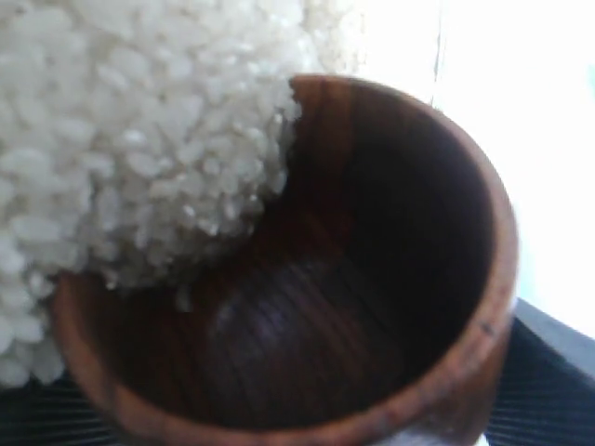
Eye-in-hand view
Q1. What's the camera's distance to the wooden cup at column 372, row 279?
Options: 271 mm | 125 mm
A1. 125 mm

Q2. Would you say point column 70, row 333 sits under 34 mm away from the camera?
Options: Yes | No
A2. No

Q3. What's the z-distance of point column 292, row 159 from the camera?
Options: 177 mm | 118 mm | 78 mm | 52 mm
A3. 118 mm

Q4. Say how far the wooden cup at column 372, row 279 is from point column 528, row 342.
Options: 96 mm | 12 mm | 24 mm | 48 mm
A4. 48 mm

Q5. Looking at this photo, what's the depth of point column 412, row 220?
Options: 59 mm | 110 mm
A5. 110 mm

